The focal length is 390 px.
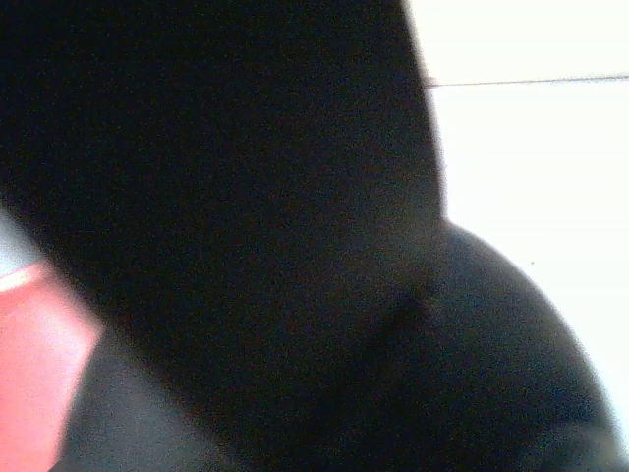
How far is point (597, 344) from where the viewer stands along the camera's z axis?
26.1cm

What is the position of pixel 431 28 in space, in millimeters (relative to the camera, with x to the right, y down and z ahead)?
(123, -215, 396)

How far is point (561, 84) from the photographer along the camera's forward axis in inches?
16.08

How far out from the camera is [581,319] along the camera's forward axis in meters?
0.272

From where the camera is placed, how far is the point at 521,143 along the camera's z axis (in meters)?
0.373

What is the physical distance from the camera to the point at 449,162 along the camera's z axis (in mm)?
372

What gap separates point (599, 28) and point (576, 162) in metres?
0.146

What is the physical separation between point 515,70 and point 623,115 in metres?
0.114

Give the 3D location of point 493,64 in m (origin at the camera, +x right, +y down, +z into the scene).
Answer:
(0.198, -0.188, 0.419)

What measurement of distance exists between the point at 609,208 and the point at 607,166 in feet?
0.163

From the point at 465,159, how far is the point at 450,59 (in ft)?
0.426

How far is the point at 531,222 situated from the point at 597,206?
0.057 meters

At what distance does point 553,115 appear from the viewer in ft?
1.265

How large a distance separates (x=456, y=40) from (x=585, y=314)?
0.295 meters

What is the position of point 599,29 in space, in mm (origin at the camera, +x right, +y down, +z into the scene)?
(281, -203, 376)

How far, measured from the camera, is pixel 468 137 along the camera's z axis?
387 mm

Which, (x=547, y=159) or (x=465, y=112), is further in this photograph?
(x=465, y=112)

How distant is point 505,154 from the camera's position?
36.7cm

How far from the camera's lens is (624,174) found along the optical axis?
1.097ft
